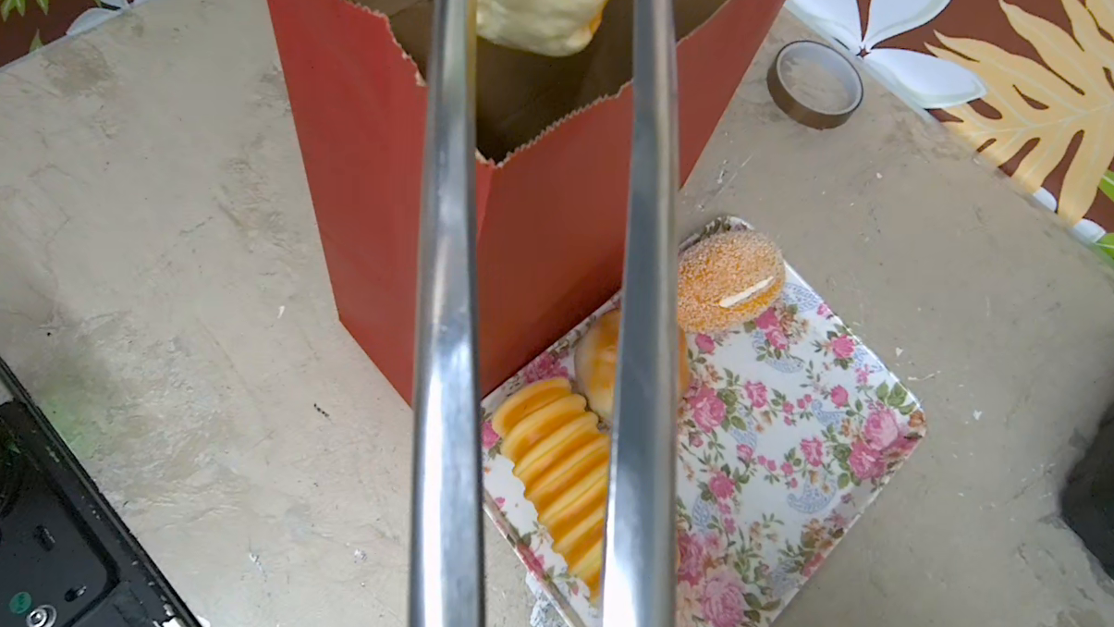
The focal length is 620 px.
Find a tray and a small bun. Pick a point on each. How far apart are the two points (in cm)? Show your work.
Tray: at (799, 416), depth ≈ 45.3 cm
Small bun: at (731, 269), depth ≈ 43.2 cm
Gap in the image plane ≈ 11.2 cm
Depth gap = 45.3 - 43.2 = 2.1 cm
Distance = √(gap in the image plane² + depth gap²) = √(11.2² + 2.1²) = 11.4 cm
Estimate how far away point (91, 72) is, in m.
0.48
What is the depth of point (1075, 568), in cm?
44.3
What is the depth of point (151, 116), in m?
0.47
